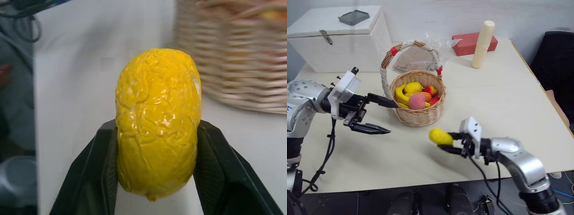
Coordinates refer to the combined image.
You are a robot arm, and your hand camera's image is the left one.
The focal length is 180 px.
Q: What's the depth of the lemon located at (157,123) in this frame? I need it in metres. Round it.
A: The camera is 0.07 metres from the lemon located at (157,123).
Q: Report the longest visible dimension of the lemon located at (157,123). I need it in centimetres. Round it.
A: That's around 7 centimetres.
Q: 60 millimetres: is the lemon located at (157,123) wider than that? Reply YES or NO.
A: NO
